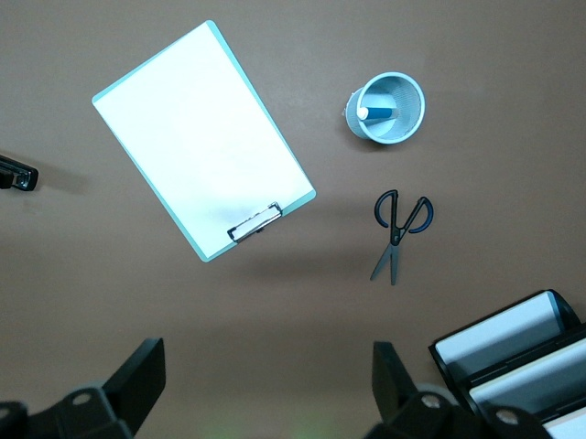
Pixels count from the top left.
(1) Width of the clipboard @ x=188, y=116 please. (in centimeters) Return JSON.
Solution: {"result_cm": 22.0}
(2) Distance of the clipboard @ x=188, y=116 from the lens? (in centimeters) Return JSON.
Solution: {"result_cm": 54.6}
